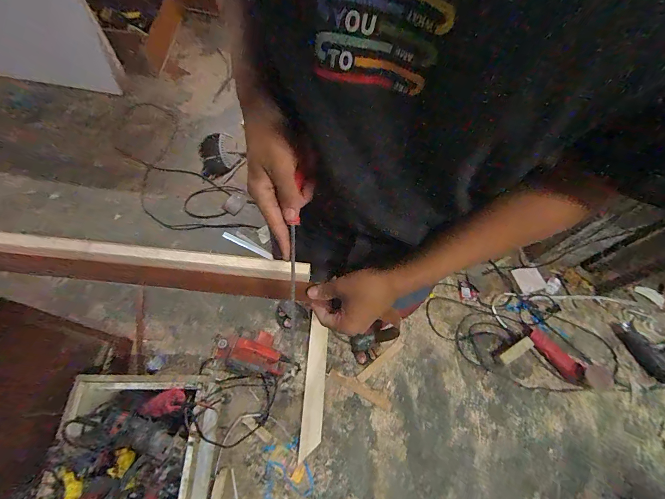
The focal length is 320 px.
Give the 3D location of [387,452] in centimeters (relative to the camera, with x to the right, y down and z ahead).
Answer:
(19.8, 73.1, 113.6)

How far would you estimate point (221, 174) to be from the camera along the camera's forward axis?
1.637 meters

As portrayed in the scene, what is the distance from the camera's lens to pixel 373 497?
107.6 cm

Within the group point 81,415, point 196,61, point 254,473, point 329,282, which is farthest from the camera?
point 196,61

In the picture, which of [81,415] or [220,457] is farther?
[220,457]

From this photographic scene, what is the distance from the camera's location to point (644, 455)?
119.1 cm

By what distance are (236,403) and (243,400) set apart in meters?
0.026

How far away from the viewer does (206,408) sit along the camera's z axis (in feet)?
3.064

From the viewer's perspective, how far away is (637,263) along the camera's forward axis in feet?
4.575

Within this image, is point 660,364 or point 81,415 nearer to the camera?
point 81,415

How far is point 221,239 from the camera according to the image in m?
1.484

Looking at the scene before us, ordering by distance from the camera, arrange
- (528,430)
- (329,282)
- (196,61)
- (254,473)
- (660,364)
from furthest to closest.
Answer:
(196,61), (660,364), (528,430), (254,473), (329,282)

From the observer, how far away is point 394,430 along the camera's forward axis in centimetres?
117.1

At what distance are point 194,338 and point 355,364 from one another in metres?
0.656

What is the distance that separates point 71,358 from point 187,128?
1290 millimetres

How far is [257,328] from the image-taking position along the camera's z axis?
1.263m

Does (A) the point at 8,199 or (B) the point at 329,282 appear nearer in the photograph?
(B) the point at 329,282

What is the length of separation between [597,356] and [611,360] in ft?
0.165

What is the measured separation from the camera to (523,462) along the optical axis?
114.7 centimetres

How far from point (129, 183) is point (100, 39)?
770mm

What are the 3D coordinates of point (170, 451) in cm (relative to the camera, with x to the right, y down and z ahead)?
(-45.6, 56.9, 88.8)

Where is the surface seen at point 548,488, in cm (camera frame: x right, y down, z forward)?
(77.5, 85.9, 113.1)

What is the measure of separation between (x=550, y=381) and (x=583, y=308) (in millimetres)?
402
